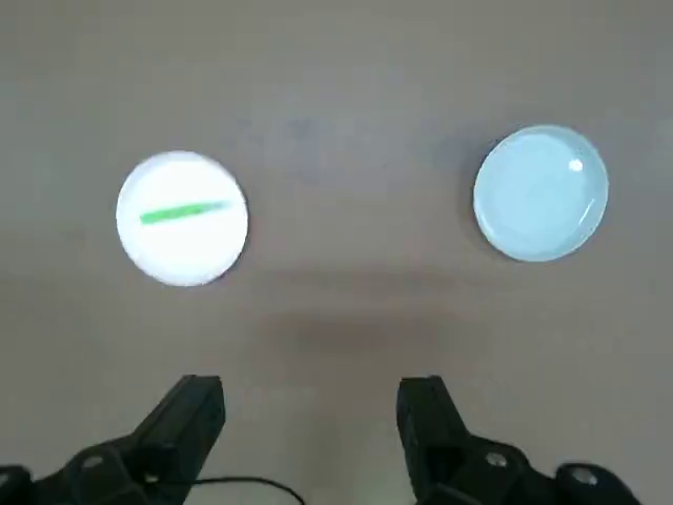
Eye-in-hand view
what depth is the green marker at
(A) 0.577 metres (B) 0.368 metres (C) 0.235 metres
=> A
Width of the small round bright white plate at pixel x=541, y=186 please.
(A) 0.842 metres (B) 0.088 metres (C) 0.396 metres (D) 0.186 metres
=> D
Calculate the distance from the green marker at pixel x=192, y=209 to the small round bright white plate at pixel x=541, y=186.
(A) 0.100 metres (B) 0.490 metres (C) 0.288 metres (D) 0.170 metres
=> B
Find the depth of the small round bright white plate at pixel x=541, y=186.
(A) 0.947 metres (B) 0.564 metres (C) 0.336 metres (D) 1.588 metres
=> B
